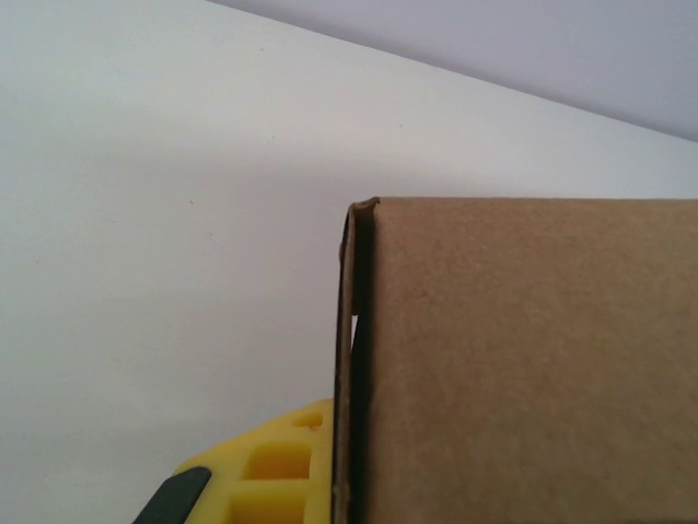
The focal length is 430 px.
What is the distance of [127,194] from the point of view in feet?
0.781

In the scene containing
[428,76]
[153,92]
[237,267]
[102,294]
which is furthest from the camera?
[428,76]

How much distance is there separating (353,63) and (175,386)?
31.0 centimetres

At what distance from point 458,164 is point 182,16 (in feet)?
0.822

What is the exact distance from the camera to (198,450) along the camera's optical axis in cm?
18.6

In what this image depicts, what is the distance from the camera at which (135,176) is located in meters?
0.245

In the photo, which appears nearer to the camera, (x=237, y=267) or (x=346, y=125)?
(x=237, y=267)

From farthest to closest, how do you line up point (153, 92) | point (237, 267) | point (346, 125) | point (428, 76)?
point (428, 76) > point (346, 125) > point (153, 92) > point (237, 267)

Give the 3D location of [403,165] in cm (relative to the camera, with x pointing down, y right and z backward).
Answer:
(-7.4, 4.2, -33.2)

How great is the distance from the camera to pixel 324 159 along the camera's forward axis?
0.306 metres

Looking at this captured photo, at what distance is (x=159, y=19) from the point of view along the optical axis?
0.323 m

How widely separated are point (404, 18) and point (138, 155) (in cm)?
27.4

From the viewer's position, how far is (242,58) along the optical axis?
0.332m

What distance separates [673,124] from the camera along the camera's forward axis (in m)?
0.530

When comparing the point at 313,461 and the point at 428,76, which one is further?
the point at 428,76

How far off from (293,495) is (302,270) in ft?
0.629

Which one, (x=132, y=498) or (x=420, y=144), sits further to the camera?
(x=420, y=144)

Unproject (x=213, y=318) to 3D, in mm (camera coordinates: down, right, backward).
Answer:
(29, -69, -218)

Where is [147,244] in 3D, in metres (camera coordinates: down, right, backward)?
(-0.009, -0.108, -0.227)

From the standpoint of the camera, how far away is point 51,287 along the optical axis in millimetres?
199

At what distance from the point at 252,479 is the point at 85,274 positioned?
0.593 feet

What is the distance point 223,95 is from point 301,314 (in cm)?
17.4

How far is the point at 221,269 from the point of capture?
0.234 metres
